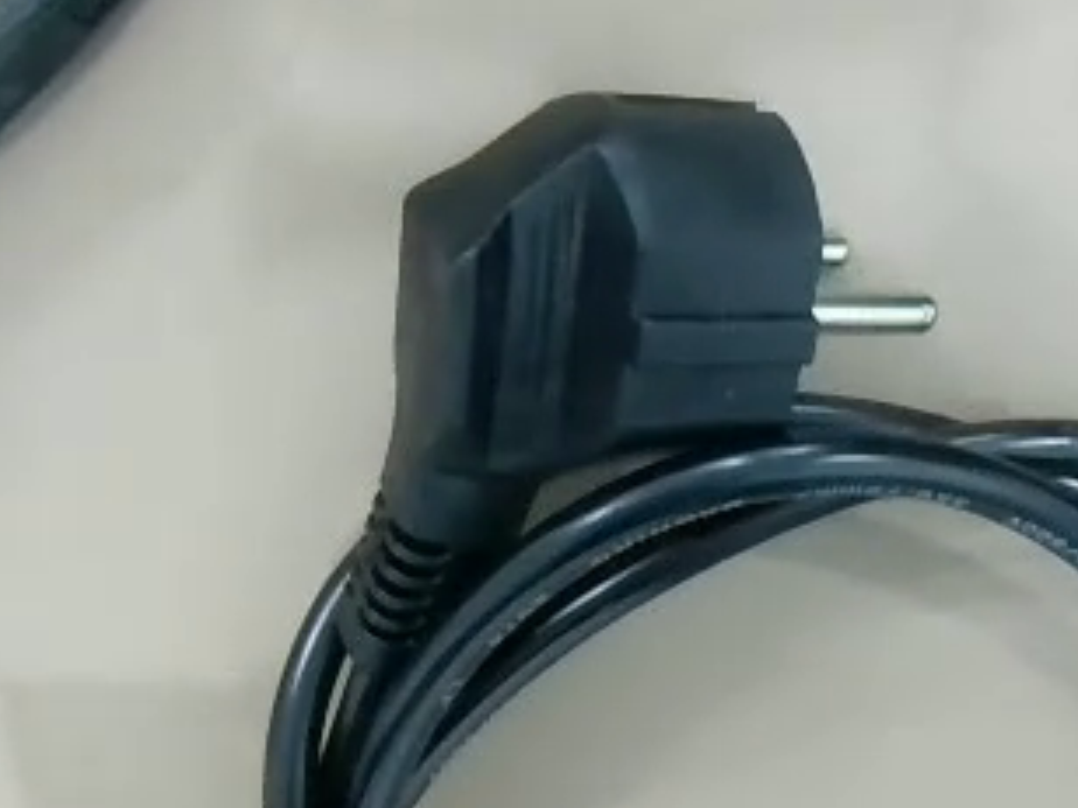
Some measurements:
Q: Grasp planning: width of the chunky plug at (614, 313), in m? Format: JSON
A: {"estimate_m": 0.046}
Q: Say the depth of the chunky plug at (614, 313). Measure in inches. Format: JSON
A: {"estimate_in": 4.6}
